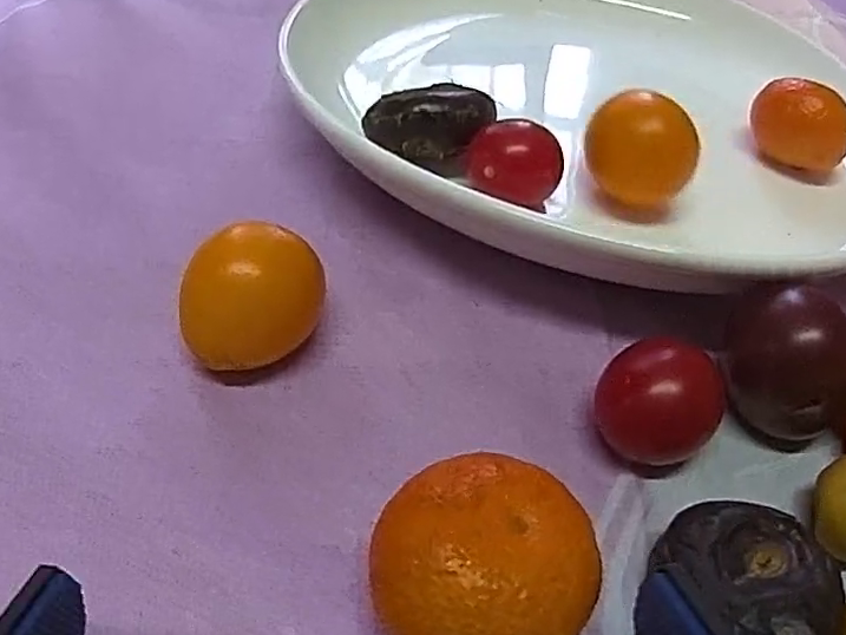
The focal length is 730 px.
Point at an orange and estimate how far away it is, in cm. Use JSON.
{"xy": [483, 552], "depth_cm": 12.0}
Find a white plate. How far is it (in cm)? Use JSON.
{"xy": [548, 31], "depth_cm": 30.6}
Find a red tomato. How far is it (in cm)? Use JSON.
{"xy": [660, 404], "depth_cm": 15.4}
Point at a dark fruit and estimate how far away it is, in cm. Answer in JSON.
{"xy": [791, 351], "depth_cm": 15.4}
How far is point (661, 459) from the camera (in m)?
0.159
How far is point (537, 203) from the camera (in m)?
0.211
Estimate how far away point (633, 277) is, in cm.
17.9
